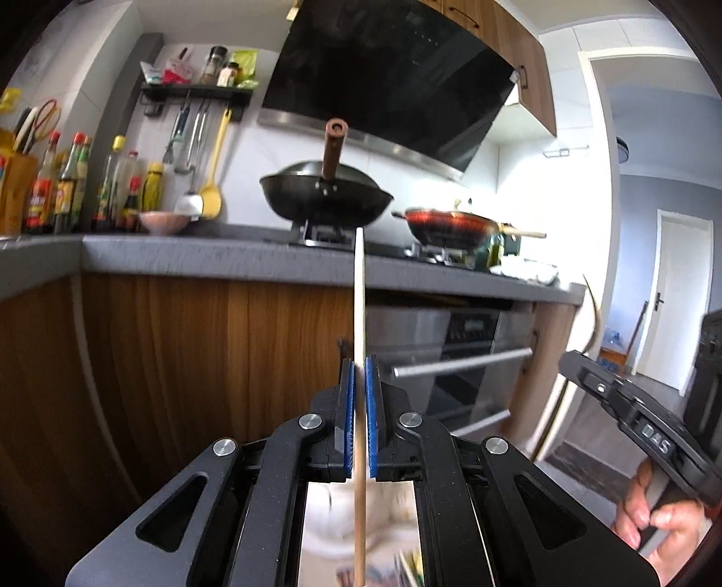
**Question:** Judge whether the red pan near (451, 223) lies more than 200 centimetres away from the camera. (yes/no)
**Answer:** No

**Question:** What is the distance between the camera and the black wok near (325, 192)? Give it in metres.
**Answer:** 0.562 metres

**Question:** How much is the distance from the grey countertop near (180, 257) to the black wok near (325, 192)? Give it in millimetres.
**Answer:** 352 millimetres

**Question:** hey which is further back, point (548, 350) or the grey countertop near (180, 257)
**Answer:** Point (548, 350)

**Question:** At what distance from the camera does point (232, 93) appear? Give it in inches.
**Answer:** 24.9 inches

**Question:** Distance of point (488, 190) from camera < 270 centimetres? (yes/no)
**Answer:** Yes

